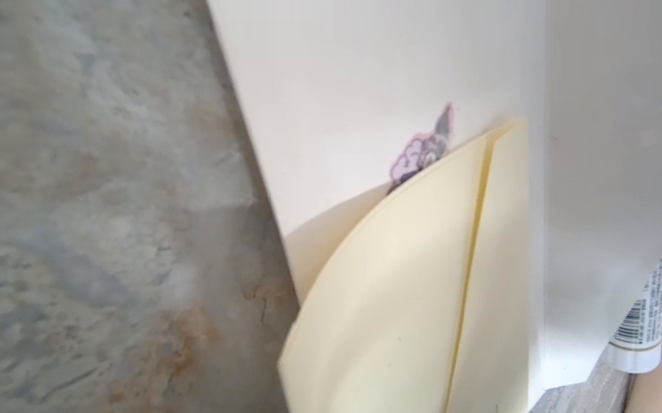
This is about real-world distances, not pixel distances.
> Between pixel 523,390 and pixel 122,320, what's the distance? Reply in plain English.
Straight-line distance, pixel 523,390 to pixel 122,320: 0.155 meters.
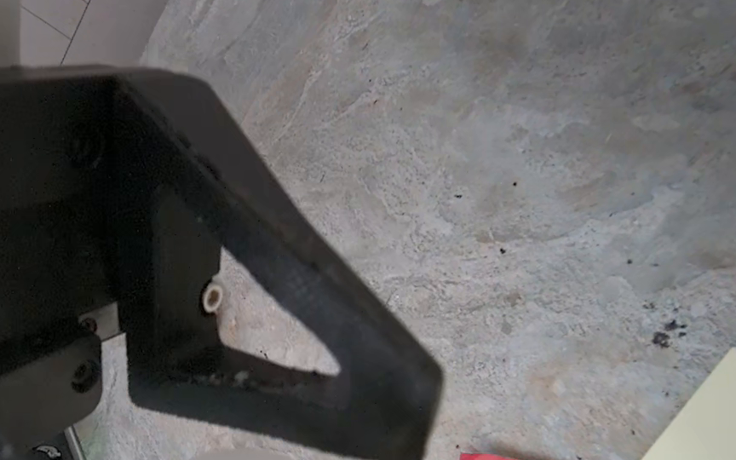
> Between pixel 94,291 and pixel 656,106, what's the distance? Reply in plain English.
Straight-line distance, pixel 94,291 to pixel 656,106: 0.255 meters.
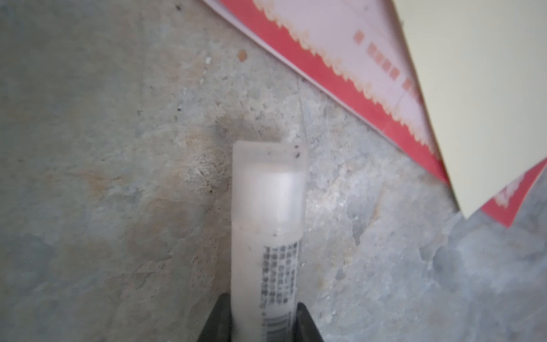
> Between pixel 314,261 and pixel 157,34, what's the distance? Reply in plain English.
Straight-line distance, pixel 314,261 to pixel 157,34: 0.103 meters.
